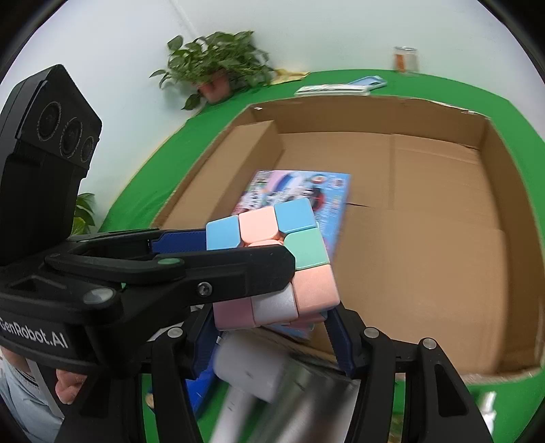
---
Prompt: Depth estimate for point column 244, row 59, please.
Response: 25.9 inches

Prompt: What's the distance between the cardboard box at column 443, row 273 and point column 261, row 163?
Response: 11.7 inches

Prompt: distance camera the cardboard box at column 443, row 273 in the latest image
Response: 7.0 inches

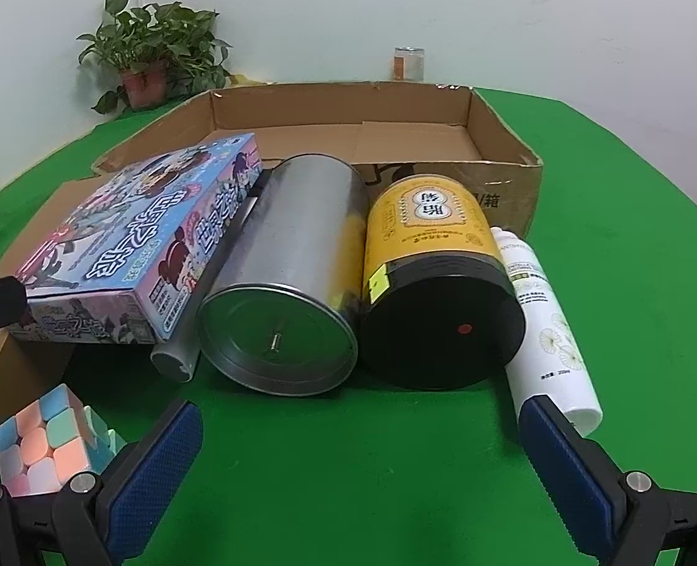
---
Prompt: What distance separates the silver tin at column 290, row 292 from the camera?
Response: 7.8 inches

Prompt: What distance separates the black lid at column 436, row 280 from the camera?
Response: 7.5 inches

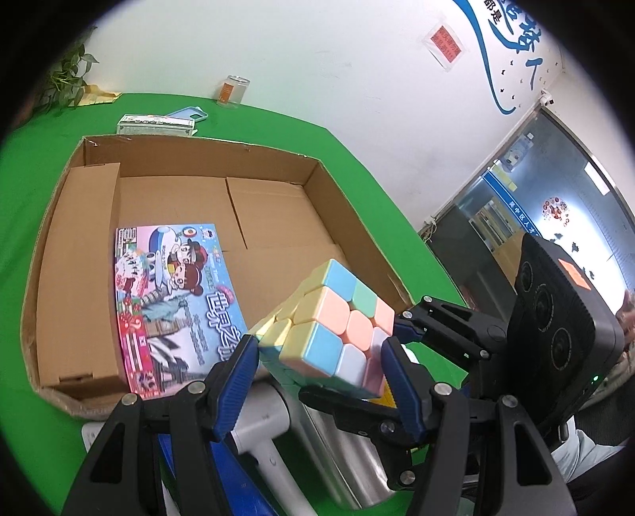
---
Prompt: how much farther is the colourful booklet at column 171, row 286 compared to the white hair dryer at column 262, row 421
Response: 1.4 inches

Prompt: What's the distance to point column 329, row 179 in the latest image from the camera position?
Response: 17.7 inches

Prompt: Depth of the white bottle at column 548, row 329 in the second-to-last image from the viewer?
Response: 8.7 inches

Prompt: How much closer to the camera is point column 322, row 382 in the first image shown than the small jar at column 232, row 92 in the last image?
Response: 19.0 inches

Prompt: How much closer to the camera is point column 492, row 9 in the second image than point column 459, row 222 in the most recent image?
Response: 51.9 inches

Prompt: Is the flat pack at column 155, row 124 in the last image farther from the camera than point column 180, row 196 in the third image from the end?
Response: yes

